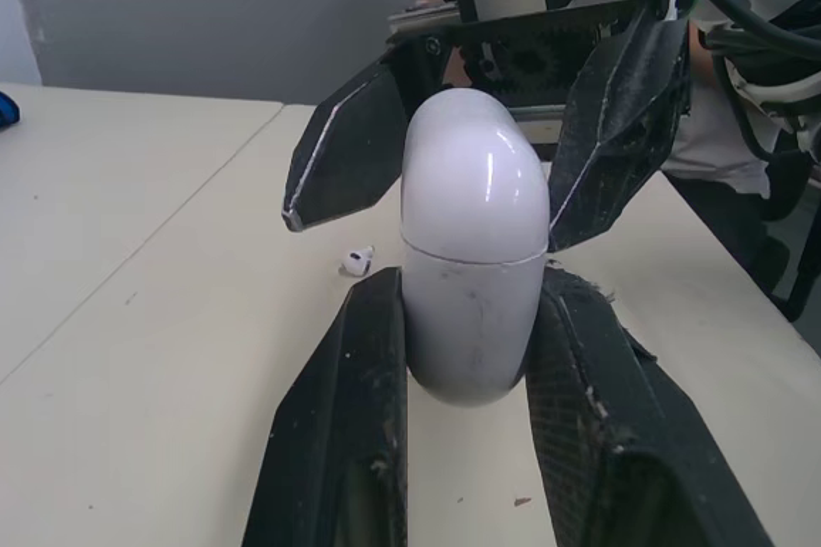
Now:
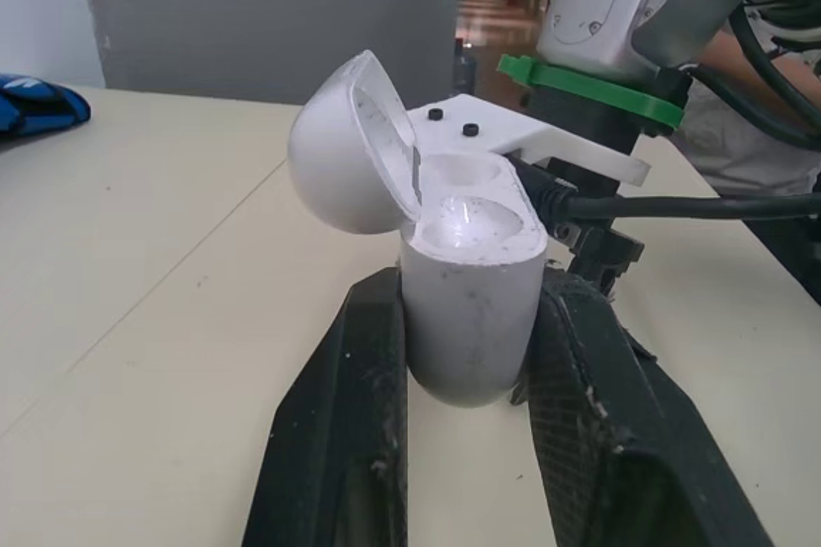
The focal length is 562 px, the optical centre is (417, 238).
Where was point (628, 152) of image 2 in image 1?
moved
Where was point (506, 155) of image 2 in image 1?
hidden
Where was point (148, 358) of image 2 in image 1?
[77, 382]
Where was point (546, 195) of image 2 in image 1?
hidden
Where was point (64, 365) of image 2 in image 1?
out of view
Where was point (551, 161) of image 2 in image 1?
hidden
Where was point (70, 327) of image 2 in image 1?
out of view
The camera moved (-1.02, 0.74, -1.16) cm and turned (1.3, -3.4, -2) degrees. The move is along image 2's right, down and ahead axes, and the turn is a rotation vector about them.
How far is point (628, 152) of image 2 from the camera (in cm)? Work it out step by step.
In image 1: it moved, so can't triangulate
Estimated depth ≈ 21.4 cm
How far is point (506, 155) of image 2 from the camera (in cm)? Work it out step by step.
In image 1: hidden, so can't triangulate
Estimated depth ≈ 18.7 cm
